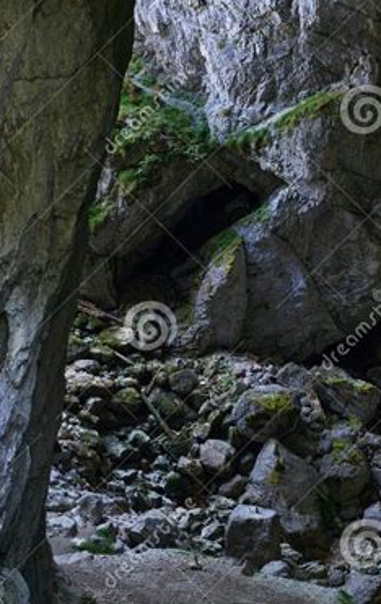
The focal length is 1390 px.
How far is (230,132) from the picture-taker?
74.7ft

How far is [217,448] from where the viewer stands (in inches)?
749

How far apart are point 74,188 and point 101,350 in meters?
9.39

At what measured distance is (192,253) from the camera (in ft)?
74.9

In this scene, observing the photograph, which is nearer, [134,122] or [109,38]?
[109,38]

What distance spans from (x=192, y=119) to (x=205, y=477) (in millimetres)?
7008

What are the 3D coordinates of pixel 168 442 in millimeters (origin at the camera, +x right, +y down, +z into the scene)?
(-308, 1986, 19877)

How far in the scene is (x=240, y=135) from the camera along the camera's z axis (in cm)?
2262

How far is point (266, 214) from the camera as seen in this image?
2246 centimetres

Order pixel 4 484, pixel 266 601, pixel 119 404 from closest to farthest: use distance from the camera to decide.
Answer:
pixel 4 484 → pixel 266 601 → pixel 119 404

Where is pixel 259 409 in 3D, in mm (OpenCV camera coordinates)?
(966, 1495, 19398)

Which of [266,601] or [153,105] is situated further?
[153,105]

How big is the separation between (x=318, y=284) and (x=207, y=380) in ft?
8.89

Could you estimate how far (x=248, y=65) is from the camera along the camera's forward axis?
23129 millimetres

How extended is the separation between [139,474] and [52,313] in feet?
23.2

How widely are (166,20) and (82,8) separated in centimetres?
1188

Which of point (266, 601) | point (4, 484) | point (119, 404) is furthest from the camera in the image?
point (119, 404)

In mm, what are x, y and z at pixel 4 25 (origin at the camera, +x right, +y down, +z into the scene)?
(-1575, -2339, 11712)

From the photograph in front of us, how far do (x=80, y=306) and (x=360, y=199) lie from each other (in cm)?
488

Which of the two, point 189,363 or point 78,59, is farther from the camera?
point 189,363

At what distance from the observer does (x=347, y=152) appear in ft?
73.5

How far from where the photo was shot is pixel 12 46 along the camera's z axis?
11.8 m

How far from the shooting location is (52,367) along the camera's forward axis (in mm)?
12998
